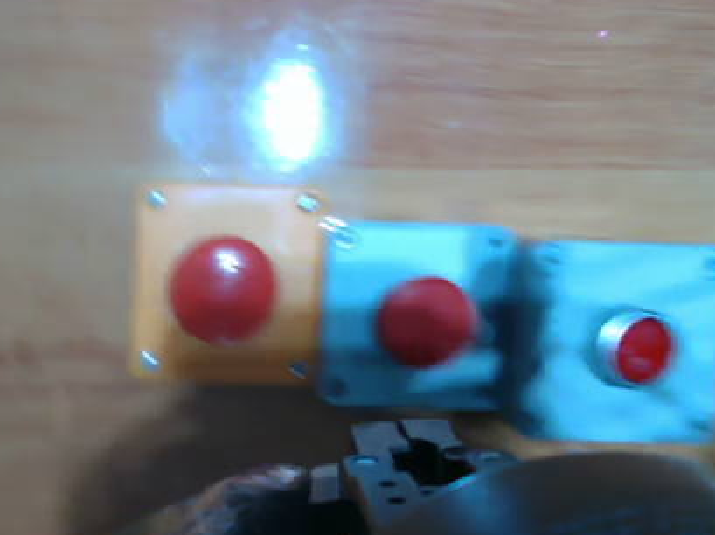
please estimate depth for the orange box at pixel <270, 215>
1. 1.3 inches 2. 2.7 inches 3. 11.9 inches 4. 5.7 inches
3

